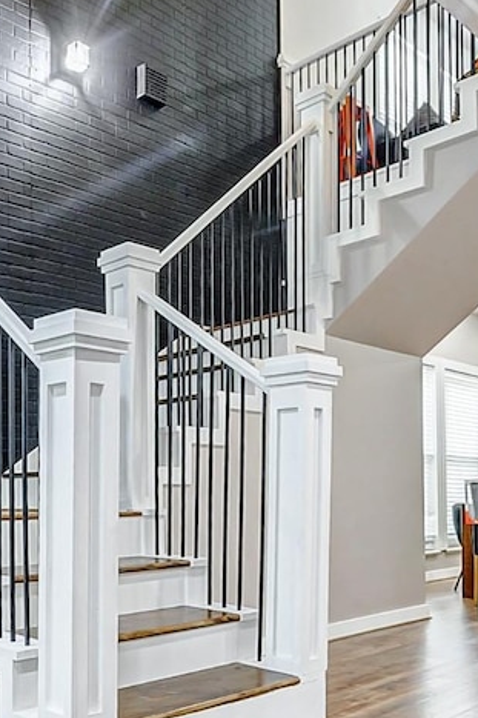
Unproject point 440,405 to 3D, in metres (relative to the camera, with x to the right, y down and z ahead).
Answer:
(1.93, 0.48, 8.17)

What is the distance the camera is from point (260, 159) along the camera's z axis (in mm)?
6628

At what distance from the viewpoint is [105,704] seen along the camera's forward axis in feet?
6.90

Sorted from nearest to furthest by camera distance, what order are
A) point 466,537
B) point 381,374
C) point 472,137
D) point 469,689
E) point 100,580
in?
point 100,580 → point 469,689 → point 472,137 → point 381,374 → point 466,537

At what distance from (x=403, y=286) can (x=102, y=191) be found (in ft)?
6.31

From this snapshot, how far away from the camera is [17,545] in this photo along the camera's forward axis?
10.4 feet

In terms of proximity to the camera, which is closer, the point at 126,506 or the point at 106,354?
the point at 106,354

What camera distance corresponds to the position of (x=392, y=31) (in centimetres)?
525

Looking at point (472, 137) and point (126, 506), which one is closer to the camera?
point (126, 506)

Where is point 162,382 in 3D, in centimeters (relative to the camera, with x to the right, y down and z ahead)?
(-44, 14, 466)

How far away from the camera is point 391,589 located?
17.4 ft

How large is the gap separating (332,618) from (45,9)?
157 inches

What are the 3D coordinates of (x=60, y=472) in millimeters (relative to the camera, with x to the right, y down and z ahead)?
(-480, 306, 2134)

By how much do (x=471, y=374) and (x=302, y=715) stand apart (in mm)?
6412

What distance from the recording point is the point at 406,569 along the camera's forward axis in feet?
17.9

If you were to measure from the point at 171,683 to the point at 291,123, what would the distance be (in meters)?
5.11

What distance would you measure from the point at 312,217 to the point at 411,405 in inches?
60.7

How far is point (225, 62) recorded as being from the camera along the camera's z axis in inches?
251

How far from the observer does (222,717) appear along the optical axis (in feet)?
8.17

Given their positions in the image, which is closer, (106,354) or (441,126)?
(106,354)

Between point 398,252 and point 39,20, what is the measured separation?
2.48 m

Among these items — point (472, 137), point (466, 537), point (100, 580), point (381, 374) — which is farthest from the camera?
point (466, 537)

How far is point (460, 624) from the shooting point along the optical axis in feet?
17.5
